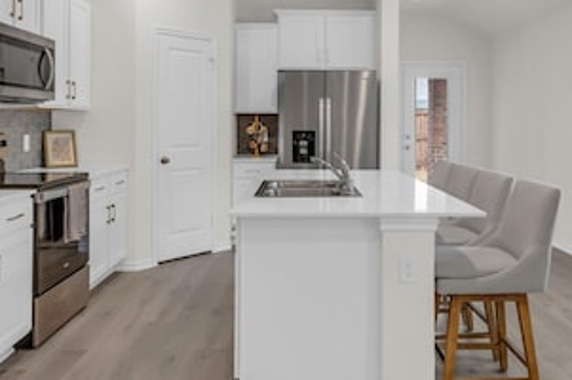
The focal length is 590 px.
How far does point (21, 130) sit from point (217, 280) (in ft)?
5.99

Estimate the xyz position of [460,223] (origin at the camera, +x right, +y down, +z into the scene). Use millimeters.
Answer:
(1102, 198, 3731)

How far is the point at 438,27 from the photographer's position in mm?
7300

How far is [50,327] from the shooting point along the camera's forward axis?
358 cm

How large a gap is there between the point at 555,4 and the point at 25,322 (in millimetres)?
5177

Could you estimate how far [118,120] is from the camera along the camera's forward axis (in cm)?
494

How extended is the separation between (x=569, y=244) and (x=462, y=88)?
8.28ft

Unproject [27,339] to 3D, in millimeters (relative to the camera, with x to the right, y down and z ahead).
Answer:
(-1414, 799, 3475)

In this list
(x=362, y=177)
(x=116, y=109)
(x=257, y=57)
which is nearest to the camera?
(x=362, y=177)

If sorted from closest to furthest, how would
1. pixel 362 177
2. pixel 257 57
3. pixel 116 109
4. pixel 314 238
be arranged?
pixel 314 238, pixel 362 177, pixel 116 109, pixel 257 57

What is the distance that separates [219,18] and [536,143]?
357cm

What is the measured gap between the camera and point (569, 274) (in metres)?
4.87

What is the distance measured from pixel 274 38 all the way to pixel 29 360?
373cm

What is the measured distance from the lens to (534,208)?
2.61 meters

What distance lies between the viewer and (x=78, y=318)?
3934 millimetres

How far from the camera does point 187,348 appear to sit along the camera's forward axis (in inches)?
134

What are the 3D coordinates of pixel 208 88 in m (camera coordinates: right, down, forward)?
(-0.71, -0.95, 5.43)

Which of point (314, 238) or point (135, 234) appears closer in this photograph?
point (314, 238)

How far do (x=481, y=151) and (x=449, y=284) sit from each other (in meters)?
5.29

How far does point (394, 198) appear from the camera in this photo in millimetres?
2866

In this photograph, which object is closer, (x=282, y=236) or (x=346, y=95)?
(x=282, y=236)

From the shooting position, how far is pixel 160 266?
5.16 metres

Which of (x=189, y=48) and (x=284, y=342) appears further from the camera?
(x=189, y=48)
